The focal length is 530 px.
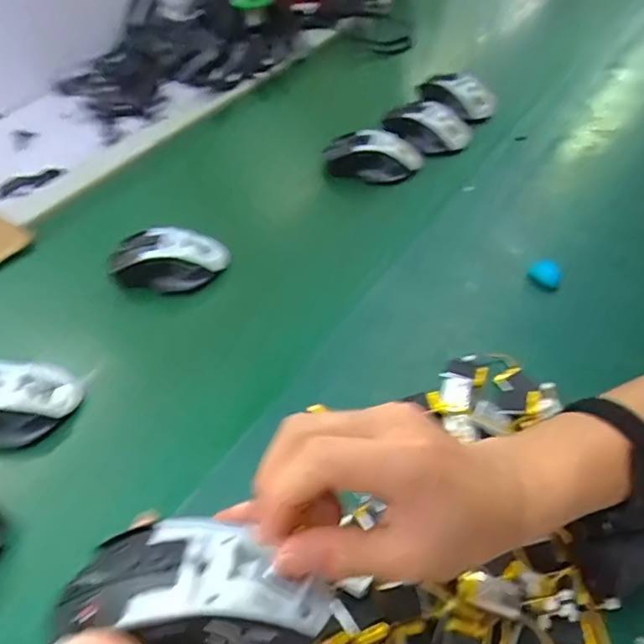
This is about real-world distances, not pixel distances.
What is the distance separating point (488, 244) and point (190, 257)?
1.021 ft

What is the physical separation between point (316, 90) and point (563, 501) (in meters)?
1.111

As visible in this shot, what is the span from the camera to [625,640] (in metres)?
0.311

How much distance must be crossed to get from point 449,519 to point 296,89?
1.168 meters

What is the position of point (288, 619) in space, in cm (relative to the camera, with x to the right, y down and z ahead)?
(-1.3, 11.7, 21.0)

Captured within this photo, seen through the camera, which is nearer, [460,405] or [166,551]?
[166,551]

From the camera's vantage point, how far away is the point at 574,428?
11.81 inches

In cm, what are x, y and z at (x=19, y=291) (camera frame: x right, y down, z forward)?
(-36.1, -3.7, 63.8)

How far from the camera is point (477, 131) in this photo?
28.91 inches

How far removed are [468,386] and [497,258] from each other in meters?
0.173

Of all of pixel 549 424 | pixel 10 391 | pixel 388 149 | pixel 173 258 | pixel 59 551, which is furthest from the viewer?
pixel 388 149

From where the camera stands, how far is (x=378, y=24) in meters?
1.026

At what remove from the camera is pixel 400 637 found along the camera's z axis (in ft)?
0.980

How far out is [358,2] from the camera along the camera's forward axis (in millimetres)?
1085

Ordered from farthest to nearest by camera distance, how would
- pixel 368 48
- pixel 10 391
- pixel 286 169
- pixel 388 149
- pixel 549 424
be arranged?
pixel 286 169
pixel 368 48
pixel 388 149
pixel 10 391
pixel 549 424

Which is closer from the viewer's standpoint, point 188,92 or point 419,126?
point 419,126

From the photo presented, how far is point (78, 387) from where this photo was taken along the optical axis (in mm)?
459

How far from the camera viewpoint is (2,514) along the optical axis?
1.274 feet

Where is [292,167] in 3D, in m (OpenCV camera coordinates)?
(-0.082, -0.425, 1.467)

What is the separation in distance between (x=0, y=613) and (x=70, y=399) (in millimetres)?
159

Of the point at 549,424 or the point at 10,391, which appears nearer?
the point at 549,424

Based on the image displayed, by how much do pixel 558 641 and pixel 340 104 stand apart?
1.117 meters

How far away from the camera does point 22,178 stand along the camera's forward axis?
27.57 inches
